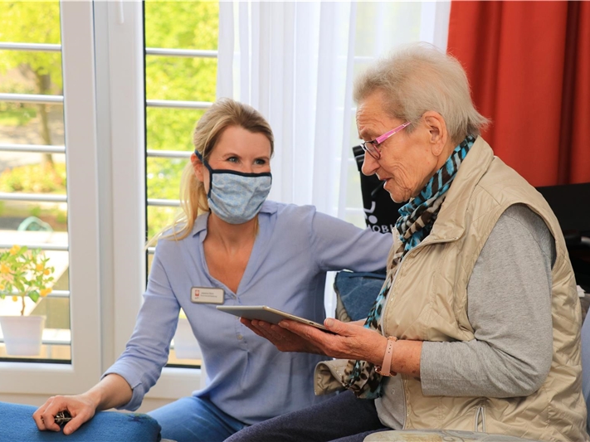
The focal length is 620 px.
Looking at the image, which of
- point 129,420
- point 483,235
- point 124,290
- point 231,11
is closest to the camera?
point 483,235

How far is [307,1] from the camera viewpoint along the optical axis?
91.3 inches

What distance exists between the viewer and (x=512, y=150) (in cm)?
233

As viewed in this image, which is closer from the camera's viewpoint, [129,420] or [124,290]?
[129,420]

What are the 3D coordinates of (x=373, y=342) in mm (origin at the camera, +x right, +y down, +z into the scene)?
(170, 262, 1336)

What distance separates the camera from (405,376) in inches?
54.4

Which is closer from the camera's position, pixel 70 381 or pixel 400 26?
pixel 400 26

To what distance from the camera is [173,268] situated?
6.30 feet

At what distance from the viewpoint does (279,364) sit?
1881 millimetres

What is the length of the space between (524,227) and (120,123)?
72.2 inches

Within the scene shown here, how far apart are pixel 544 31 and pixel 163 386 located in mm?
2117

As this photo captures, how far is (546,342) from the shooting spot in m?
1.21

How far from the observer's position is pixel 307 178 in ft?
7.99

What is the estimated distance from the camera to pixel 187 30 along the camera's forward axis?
2606mm

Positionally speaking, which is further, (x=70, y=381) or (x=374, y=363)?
(x=70, y=381)

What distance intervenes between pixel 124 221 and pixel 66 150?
1.21 feet

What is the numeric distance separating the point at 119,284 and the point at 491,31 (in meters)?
1.82

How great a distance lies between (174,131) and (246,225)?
3.07ft

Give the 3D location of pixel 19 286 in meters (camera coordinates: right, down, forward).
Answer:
(-1.19, 0.28, 2.71)

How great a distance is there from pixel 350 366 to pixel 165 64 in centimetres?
163

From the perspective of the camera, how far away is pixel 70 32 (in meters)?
2.50

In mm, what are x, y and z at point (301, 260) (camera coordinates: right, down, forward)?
(21, 122, 1910)

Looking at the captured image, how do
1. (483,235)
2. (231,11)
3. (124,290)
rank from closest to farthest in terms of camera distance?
(483,235)
(231,11)
(124,290)
